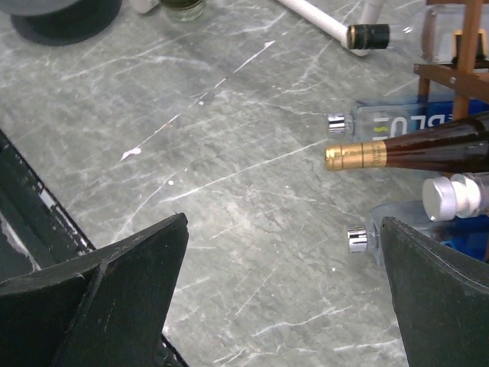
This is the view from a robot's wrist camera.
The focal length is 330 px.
**Question:** Would the silver cap at 438,191 survive a crop that discards everything to the right of the gripper?
**Answer:** no

**Question:** Suppose the silver cap at 438,191 was the goal and the gripper had been traveling to the left as the camera sees it. Has it overshot or stopped short?
**Answer:** overshot

